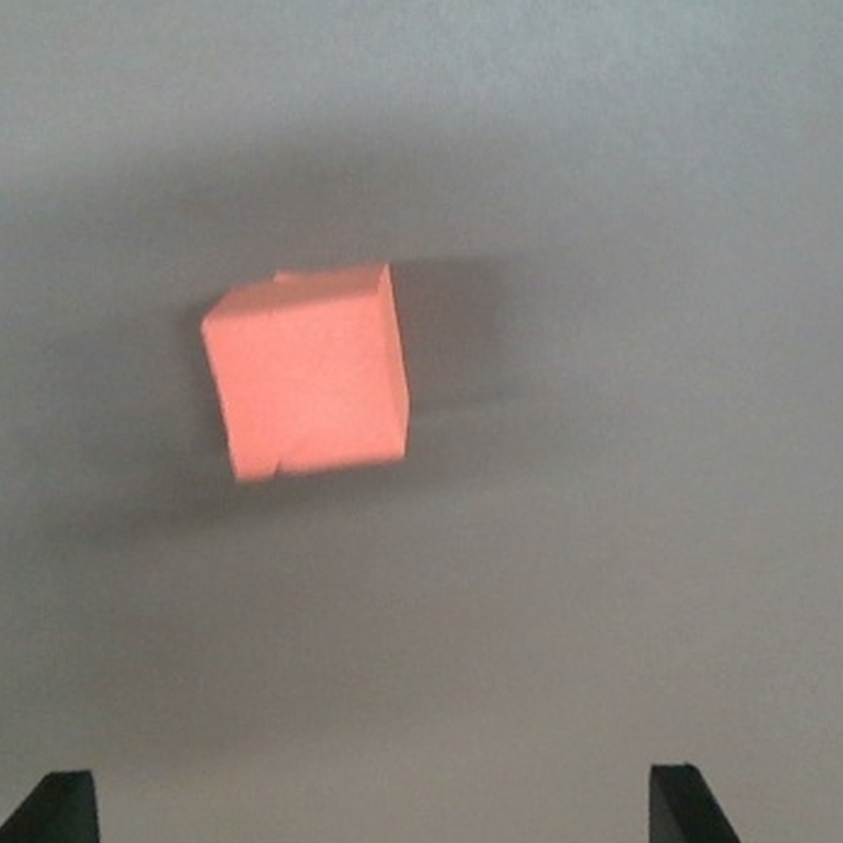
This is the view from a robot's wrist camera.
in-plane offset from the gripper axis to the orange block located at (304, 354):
34 mm to the left and 71 mm up
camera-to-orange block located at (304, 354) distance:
328 mm
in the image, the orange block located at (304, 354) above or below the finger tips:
above
